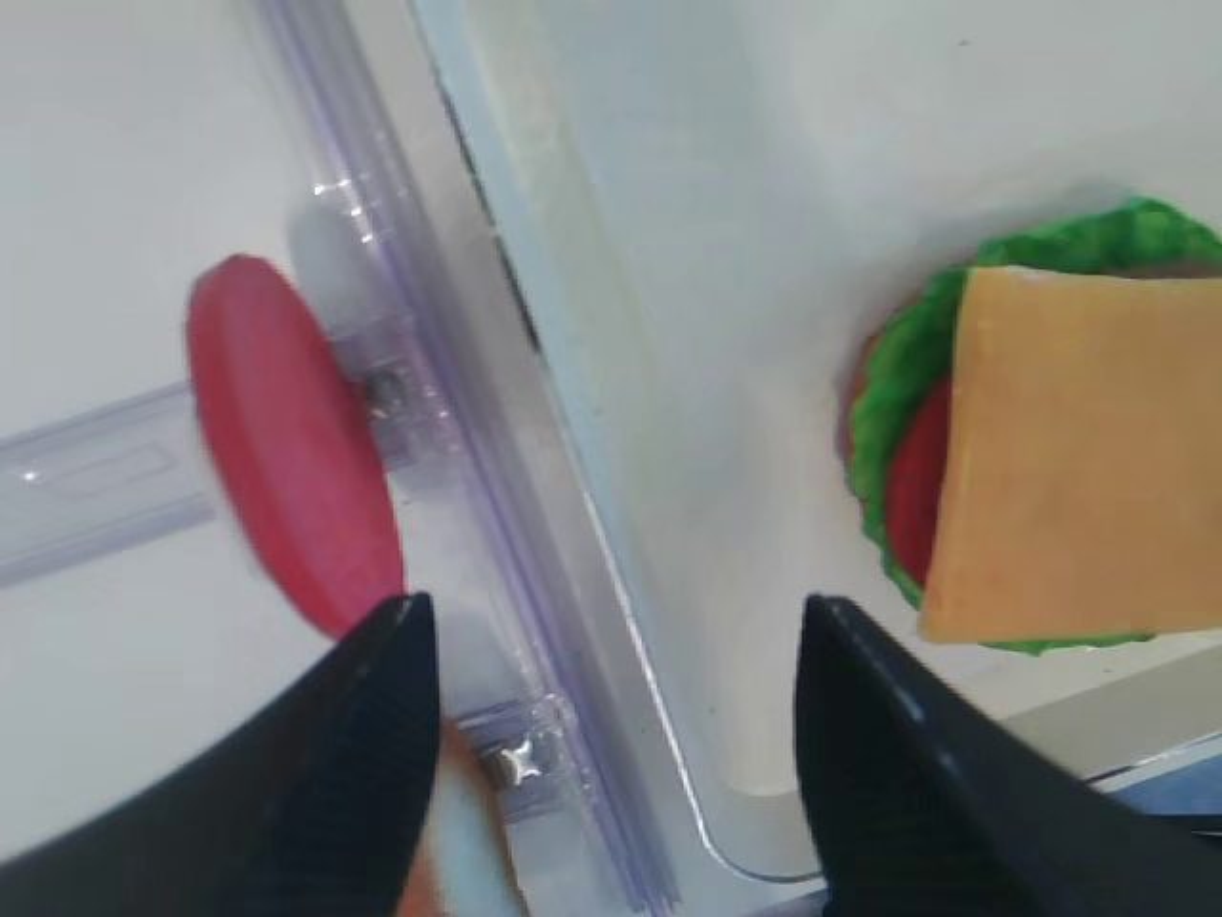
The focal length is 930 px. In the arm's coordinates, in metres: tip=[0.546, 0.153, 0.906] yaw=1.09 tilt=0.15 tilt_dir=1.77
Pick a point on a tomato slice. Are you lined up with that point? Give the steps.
Tomato slice: at (296, 444)
Where the gripper would land: (555, 398)
Gap right in the image: about -0.049 m
Gap up in the image: about 0.012 m (measured in the arm's xy plane; from this camera angle, the point appears below the landing spot)
Image right, in the arm's axes = (cos(yaw), sin(yaw)) = (cos(1.09), sin(1.09)) = (0.462, 0.887)
Image up, in the arm's axes = (-sin(yaw), cos(yaw)) = (-0.887, 0.462)
Move = gap right * image right + gap up * image up = -0.049 * (0.462, 0.887) + 0.012 * (-0.887, 0.462) = (-0.033, -0.038) m
New position = tip + move = (0.546, 0.153) + (-0.033, -0.038) = (0.513, 0.115) m
Length of the move = sqrt((-0.033)^2 + (-0.038)^2) = 0.050 m
Lined up (within 0.02 m)? 0.050 >= 0.02, so no
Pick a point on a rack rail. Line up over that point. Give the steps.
Rack rail: at (413, 447)
Where the gripper would land: (555, 398)
Gap right in the image: about -0.036 m
Gap up in the image: about -0.013 m
Image right, in the arm's axes = (cos(yaw), sin(yaw)) = (cos(1.09), sin(1.09)) = (0.462, 0.887)
Image up, in the arm's axes = (-sin(yaw), cos(yaw)) = (-0.887, 0.462)
Move = gap right * image right + gap up * image up = -0.036 * (0.462, 0.887) + (-0.013) * (-0.887, 0.462) = (-0.005, -0.038) m
New position = tip + move = (0.546, 0.153) + (-0.005, -0.038) = (0.541, 0.115) m
Length of the move = sqrt((-0.005)^2 + (-0.038)^2) = 0.038 m
Already lined up (within 0.02 m)? 0.038 >= 0.02, so no
